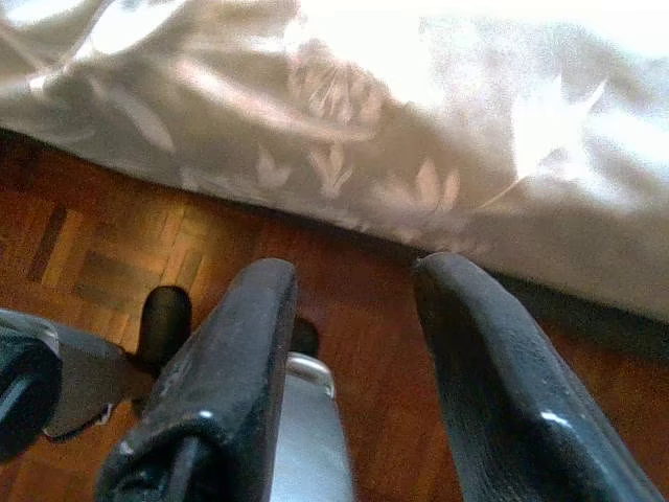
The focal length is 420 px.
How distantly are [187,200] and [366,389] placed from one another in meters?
0.41

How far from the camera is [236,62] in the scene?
0.807 ft

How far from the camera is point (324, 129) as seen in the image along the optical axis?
0.27 meters

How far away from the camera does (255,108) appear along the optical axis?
26.5 centimetres

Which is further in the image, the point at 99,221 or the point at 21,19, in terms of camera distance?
the point at 99,221

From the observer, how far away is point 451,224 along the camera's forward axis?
31.5 cm

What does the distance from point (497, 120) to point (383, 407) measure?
0.54 m

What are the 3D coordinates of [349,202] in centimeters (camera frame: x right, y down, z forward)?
(1.5, -3.5, 32.9)

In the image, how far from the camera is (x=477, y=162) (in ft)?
0.84

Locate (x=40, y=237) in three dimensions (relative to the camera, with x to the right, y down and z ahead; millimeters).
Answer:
(-455, -15, 653)

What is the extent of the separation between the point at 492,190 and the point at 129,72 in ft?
0.79

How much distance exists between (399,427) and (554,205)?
51.1 cm

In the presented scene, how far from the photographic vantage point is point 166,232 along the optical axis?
65.6 cm

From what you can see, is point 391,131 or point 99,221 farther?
point 99,221

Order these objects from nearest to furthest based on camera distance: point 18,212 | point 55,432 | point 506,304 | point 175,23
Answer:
point 506,304 → point 175,23 → point 55,432 → point 18,212

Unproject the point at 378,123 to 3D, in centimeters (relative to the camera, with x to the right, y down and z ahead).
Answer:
(2.9, -7.5, 25.5)

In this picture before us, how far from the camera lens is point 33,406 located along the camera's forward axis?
32.2cm

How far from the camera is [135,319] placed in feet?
2.15

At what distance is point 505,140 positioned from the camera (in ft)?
0.80

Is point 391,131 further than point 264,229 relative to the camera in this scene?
No

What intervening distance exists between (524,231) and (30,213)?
0.71m

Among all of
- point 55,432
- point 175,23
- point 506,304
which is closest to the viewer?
point 506,304

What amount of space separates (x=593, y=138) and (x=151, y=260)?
60.8 cm
